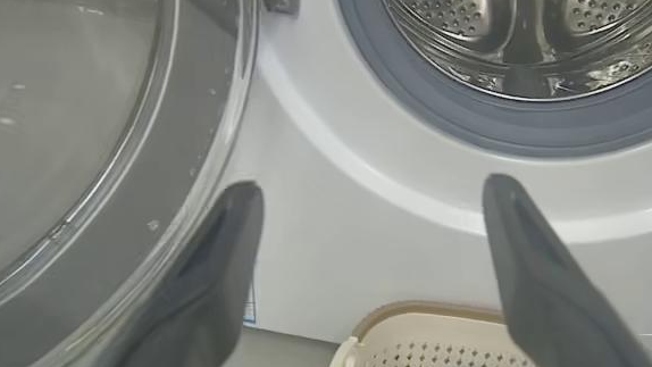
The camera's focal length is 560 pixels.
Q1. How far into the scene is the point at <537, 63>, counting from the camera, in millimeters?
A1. About 432 millimeters.

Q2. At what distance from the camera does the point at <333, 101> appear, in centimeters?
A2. About 45.4 centimeters.

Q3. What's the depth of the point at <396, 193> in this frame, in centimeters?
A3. About 48.6 centimeters.

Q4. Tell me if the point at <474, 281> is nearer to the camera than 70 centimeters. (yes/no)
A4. Yes.

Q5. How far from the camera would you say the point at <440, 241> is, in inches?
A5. About 19.6 inches.

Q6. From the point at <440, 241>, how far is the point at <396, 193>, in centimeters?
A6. About 5.9 centimeters.

